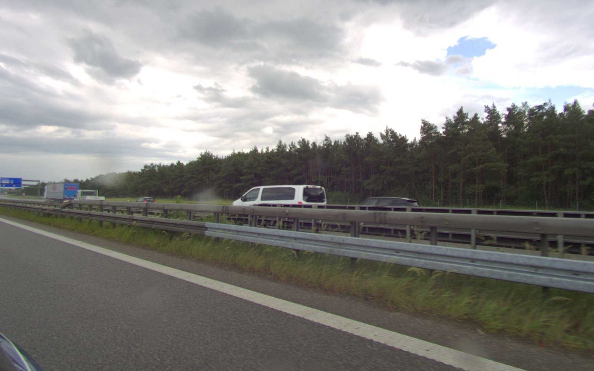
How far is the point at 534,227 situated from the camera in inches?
154

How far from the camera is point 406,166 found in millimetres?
50538

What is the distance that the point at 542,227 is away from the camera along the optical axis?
3.90m

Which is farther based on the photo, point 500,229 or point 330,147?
point 330,147

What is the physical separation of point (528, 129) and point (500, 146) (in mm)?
5135

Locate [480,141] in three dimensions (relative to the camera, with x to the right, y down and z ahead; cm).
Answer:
(2286, -530, 4314)

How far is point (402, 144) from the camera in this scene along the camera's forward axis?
175ft

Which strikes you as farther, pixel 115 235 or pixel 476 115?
pixel 476 115

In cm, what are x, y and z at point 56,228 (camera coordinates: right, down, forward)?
(-1004, 177, 1464)

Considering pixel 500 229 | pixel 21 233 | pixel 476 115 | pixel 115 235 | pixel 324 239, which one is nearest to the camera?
pixel 500 229

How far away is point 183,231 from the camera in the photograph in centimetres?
875

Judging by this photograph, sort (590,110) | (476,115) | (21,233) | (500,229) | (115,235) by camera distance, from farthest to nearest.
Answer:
1. (590,110)
2. (476,115)
3. (21,233)
4. (115,235)
5. (500,229)

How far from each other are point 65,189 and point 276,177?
127ft

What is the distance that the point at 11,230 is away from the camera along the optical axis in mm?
14238

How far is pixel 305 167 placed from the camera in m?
63.4

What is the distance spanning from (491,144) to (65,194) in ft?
232

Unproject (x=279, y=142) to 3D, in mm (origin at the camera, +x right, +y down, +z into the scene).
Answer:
(-4018, -9698, 79968)

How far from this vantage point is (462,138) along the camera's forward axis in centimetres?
4461

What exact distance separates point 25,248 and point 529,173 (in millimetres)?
48214

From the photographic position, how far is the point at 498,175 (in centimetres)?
4830

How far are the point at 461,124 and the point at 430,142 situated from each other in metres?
4.69

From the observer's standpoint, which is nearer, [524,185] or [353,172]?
[524,185]

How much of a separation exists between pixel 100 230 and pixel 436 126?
46101 millimetres
